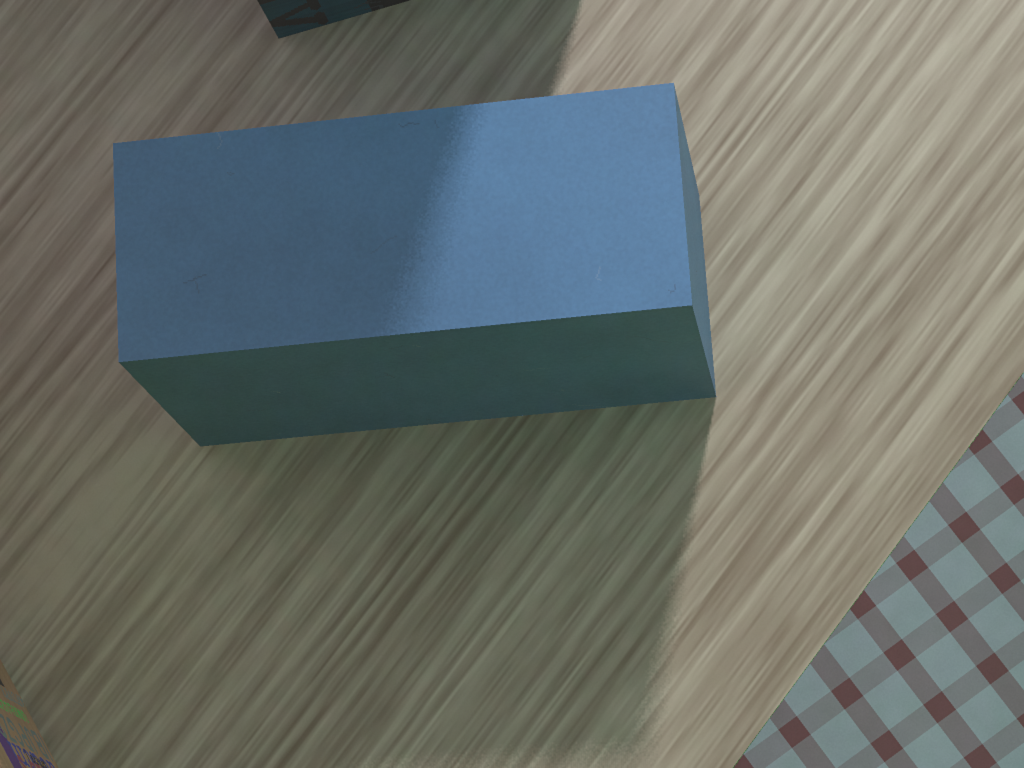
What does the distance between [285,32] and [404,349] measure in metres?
0.09

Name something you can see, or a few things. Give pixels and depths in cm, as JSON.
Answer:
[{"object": "block", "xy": [415, 267], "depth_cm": 47.1}]

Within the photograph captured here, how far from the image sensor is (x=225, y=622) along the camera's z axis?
518 mm

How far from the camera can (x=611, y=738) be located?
50.3 cm

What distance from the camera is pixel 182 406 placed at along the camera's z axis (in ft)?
1.64

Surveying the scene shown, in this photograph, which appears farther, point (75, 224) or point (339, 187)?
point (75, 224)

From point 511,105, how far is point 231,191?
0.156 feet

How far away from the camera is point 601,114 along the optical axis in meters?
0.47

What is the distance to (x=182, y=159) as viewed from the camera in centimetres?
48.2

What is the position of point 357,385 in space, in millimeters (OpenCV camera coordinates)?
(-26, 0, 495)

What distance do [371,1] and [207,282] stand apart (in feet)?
0.29

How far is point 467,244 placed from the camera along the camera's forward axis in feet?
1.54

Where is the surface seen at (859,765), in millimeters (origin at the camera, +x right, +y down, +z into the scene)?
(149, 163, 1261)

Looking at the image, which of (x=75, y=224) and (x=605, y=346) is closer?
(x=605, y=346)

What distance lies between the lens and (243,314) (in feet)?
1.55

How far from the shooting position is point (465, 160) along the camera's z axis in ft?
1.56

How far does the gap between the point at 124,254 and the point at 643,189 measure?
85mm

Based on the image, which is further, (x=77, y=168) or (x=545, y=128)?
(x=77, y=168)
